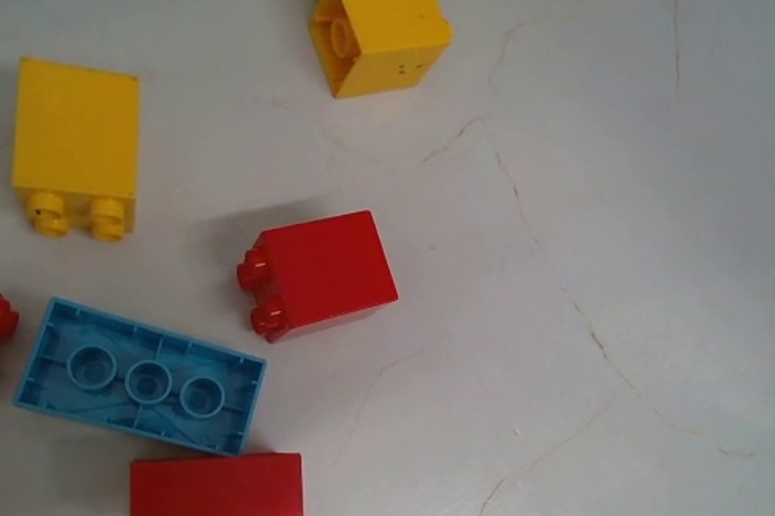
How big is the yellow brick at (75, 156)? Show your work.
Actual span ~ 4.7 cm
Edge pixels: (71, 227), (81, 66)
Apparent span = sqrt((81 - 71)**2 + (227 - 66)**2) = 161 px
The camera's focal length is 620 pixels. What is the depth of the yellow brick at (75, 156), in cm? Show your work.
Depth = focal length * actual span / apparent span = 620 * 4.7 / 161 = 18.1 cm
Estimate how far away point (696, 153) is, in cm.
31.6
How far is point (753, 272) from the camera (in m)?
0.318
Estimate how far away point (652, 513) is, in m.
0.270
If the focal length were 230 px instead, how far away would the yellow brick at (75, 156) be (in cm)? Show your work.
Depth = focal length * actual span / apparent span = 230 * 4.7 / 161 = 6.7 cm
